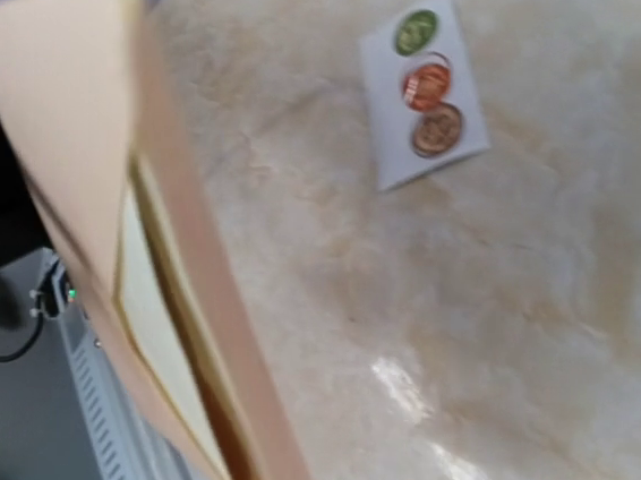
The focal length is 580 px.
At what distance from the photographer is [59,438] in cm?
46.2

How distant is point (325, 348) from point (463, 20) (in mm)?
200

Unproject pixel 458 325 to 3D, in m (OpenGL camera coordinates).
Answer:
(0.064, -0.040, -0.266)

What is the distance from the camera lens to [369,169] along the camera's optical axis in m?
0.329

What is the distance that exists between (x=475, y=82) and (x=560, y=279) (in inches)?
4.64

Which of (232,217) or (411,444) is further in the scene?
(232,217)

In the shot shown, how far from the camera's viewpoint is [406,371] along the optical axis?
27.7 cm

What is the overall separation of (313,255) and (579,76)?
17.5cm

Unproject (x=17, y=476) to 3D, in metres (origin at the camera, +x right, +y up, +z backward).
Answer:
(-0.295, -0.232, -0.500)

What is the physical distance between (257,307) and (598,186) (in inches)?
8.29

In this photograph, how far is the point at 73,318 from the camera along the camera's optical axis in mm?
505

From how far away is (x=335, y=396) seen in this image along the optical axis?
0.299 m

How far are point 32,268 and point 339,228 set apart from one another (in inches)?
16.78

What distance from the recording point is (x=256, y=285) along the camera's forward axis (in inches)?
14.34

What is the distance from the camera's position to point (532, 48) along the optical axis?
0.918 ft

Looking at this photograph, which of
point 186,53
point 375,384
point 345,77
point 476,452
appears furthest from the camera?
point 186,53

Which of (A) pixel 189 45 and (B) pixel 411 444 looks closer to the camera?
(B) pixel 411 444

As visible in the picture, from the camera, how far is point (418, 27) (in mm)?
335

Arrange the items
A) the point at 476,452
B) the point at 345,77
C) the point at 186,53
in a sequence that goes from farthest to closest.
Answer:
the point at 186,53 > the point at 345,77 > the point at 476,452

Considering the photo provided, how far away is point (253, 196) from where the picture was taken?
0.392 m

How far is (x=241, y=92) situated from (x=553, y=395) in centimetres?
31.7

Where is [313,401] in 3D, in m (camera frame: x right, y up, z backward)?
(-0.004, -0.088, -0.308)
